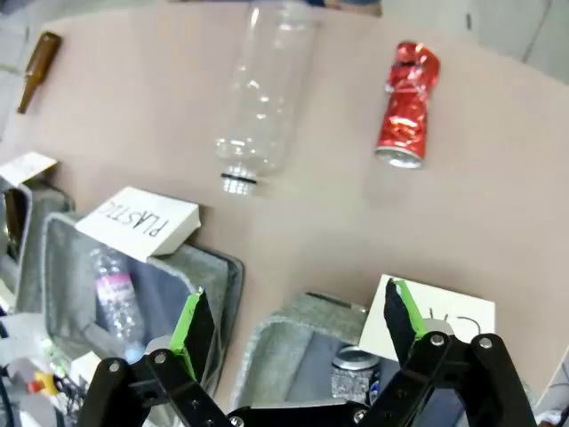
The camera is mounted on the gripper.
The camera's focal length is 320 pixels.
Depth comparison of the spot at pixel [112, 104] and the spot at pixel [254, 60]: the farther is the spot at pixel [112, 104].
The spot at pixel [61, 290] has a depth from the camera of 16 inches.
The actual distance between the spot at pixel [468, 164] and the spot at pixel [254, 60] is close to 11 inches.
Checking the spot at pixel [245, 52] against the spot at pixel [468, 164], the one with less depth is the spot at pixel [468, 164].
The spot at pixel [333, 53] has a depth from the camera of 14 inches.
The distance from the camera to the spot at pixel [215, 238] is 15 inches.
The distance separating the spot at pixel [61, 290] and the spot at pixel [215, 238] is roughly 11 inches.
